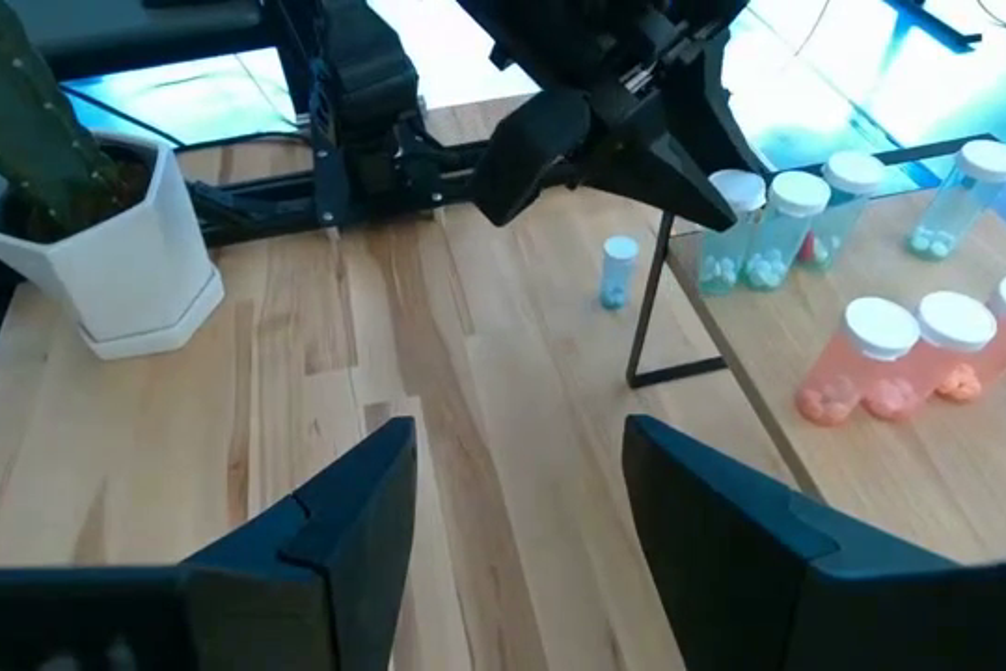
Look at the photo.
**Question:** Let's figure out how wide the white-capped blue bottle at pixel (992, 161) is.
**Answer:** 2.6 centimetres.

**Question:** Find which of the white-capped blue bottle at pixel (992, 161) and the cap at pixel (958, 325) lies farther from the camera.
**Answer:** The white-capped blue bottle.

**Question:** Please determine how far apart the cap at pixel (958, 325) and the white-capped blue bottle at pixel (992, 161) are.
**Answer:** 12.3 centimetres.

